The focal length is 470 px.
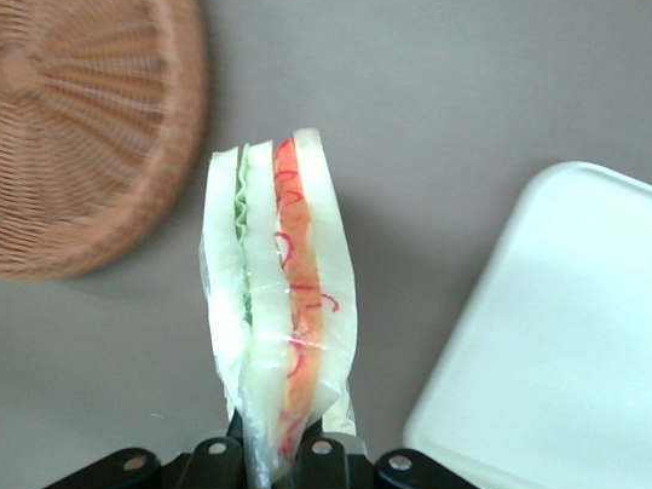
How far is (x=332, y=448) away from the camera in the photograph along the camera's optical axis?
0.376 ft

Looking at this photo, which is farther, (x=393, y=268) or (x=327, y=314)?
(x=393, y=268)

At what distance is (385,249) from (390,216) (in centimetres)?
2.6

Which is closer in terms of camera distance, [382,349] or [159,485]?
[159,485]

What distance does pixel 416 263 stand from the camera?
0.36m

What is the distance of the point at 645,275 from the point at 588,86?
0.458 feet

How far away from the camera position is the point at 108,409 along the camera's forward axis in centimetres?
42.0

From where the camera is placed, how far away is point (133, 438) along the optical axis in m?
0.42

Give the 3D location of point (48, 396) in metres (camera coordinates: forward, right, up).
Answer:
(0.424, -0.257, -0.141)

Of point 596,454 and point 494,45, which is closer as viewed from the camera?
point 494,45

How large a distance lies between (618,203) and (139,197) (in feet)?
1.11

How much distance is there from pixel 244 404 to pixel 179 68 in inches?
9.97

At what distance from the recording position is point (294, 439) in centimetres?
12.0

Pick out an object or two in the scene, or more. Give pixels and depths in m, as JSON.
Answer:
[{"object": "sandwich", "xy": [280, 303], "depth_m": 0.133}, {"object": "basket", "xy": [51, 109], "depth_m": 0.348}]

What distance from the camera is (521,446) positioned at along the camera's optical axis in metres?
0.38

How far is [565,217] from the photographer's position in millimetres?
334

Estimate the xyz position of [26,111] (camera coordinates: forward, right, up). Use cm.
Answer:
(35.0, -22.5, 9.9)

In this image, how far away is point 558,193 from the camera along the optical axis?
33.0cm
